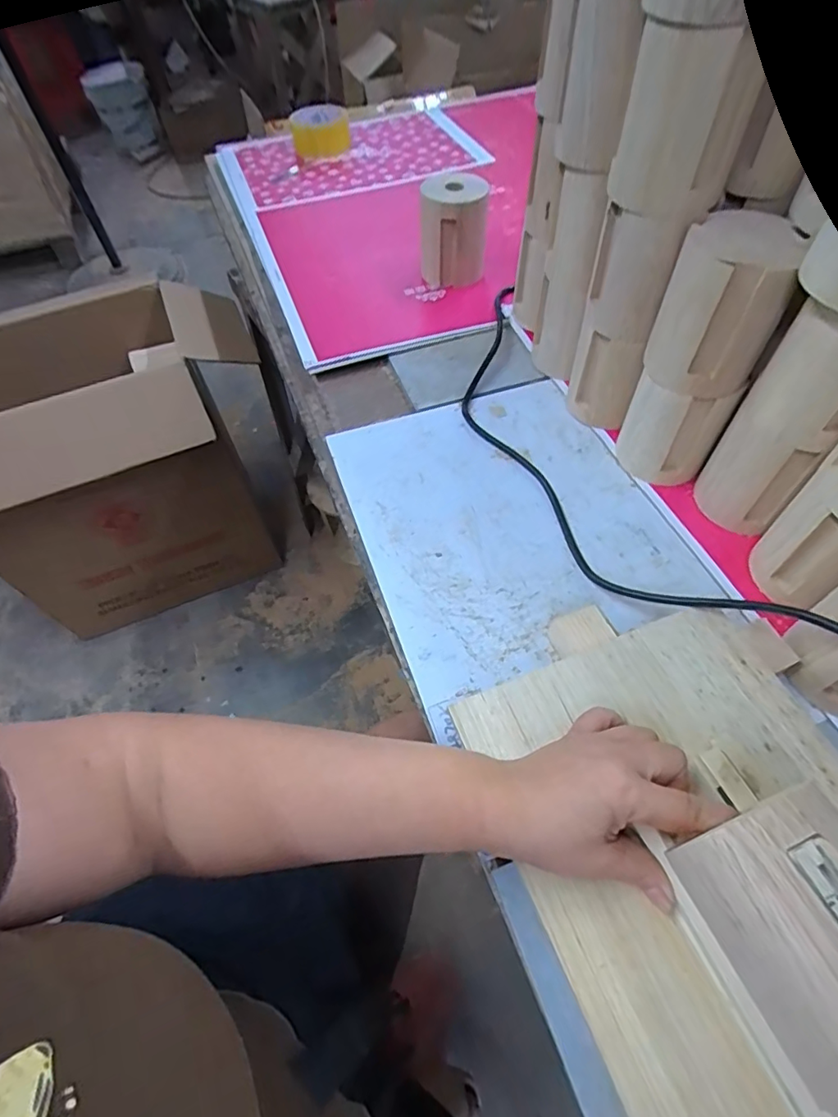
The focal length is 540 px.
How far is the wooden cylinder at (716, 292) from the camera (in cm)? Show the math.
Endpoints: (760, 211), (690, 396)
Actual size: about 14.5 cm
Size in pixels = sqrt((760 - 690)^2 + (396 - 211)^2) = 198 px
Distance = focal length * actual size / size in pixels = 540 * 14.5 / 198 = 39.5 cm
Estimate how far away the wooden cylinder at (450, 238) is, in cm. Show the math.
Endpoints: (455, 171), (455, 288)
Actual size: about 14.7 cm
Size in pixels = 288 - 171 = 117 px
Distance = focal length * actual size / size in pixels = 540 * 14.7 / 117 = 67.8 cm
